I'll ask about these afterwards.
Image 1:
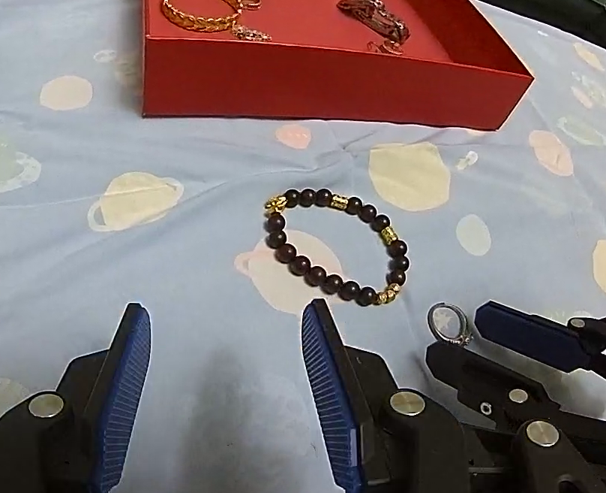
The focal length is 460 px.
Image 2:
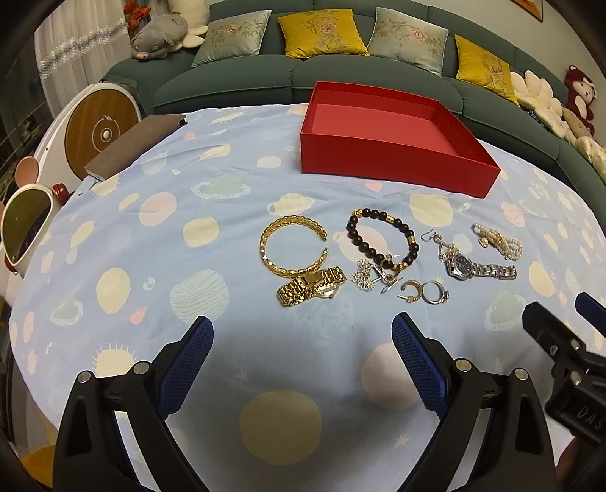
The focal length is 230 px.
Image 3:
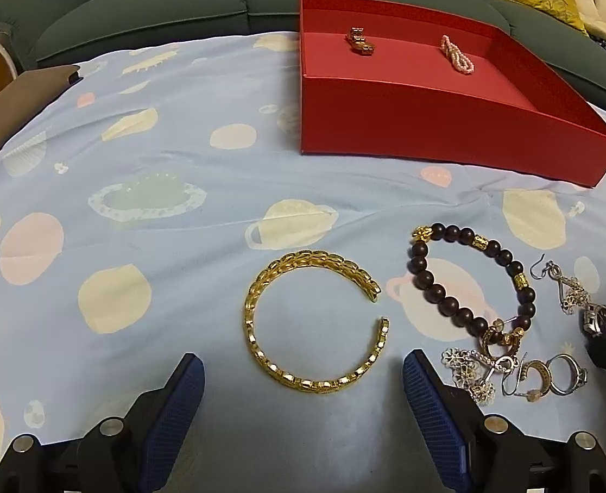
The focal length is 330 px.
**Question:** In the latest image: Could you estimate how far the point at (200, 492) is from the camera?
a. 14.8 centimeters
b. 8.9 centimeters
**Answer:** b. 8.9 centimeters

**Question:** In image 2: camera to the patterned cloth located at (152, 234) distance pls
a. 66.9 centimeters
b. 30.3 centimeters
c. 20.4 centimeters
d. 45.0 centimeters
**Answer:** c. 20.4 centimeters

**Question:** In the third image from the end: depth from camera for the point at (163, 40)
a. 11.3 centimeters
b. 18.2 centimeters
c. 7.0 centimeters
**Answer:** b. 18.2 centimeters

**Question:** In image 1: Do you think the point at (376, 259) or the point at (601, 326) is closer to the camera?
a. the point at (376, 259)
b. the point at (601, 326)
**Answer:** b. the point at (601, 326)

